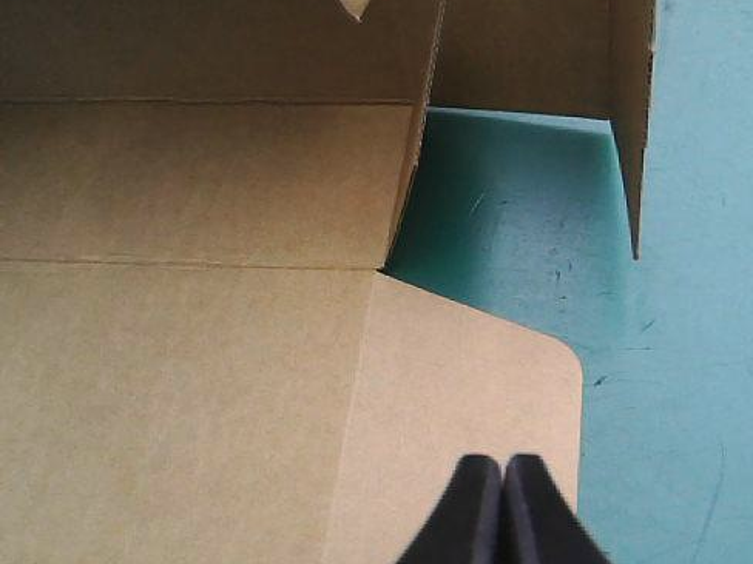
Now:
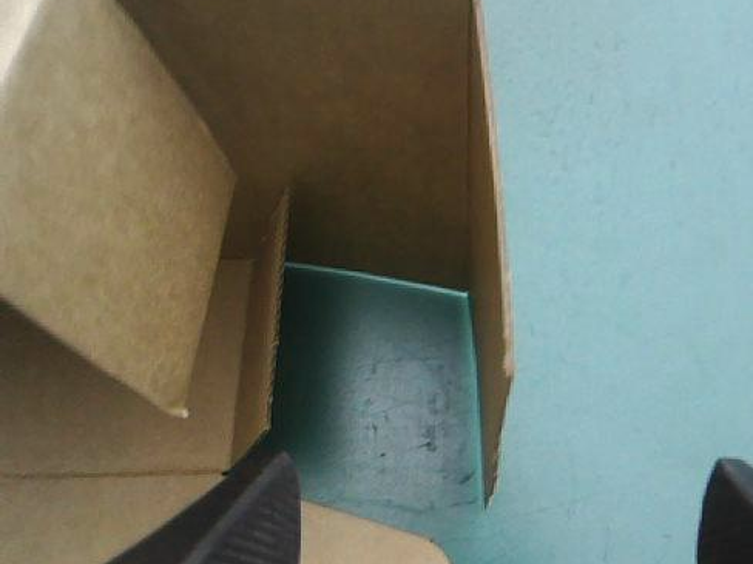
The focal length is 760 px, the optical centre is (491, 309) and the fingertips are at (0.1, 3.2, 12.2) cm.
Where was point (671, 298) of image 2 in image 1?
out of view
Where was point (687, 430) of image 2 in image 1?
out of view
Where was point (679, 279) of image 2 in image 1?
out of view
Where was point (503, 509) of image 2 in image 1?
[676, 358]
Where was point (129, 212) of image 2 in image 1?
out of view
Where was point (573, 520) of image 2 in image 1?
out of view
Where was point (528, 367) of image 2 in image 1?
[715, 234]
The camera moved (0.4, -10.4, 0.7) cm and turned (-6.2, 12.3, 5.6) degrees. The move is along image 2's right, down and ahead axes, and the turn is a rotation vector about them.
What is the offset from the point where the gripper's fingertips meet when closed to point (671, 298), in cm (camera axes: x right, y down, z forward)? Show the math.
Same point in image 1: out of view, so can't triangulate
Depth by eye ≈ 36.0 cm
Right of the camera = (x − centre x) × depth ÷ focal length = (671 − 491) × 36.0 ÷ 760 = 8.5 cm
Down from the camera = (y − centre y) × depth ÷ focal length = (298 − 309) × 36.0 ÷ 760 = -0.5 cm
From the fingertips = (right, down, depth) − fingertips = (8.5, -0.5, 36.0) − (0.1, 3.2, 12.2) = (8.4, -3.7, 23.8) cm
Between the fingers? no
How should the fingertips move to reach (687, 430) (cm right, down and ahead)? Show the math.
Same point in image 1: out of view, so can't triangulate
Depth by eye ≈ 34.1 cm
Right of the camera = (x − centre x) × depth ÷ focal length = (687 − 491) × 34.1 ÷ 760 = 8.8 cm
Down from the camera = (y − centre y) × depth ÷ focal length = (430 − 309) × 34.1 ÷ 760 = 5.4 cm
From the fingertips = (right, down, depth) − fingertips = (8.8, 5.4, 34.1) − (0.1, 3.2, 12.2) = (8.7, 2.2, 21.9) cm
Between the fingers? no
